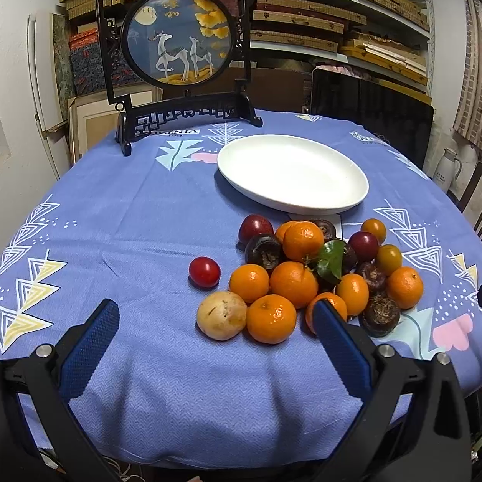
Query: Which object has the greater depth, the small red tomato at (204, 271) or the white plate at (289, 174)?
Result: white plate
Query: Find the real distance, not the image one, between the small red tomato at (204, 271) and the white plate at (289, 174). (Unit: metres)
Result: 0.26
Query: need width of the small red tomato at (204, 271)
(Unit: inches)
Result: 1
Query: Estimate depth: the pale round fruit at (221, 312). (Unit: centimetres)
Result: 18
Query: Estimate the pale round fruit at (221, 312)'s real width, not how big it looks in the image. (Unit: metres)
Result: 0.04
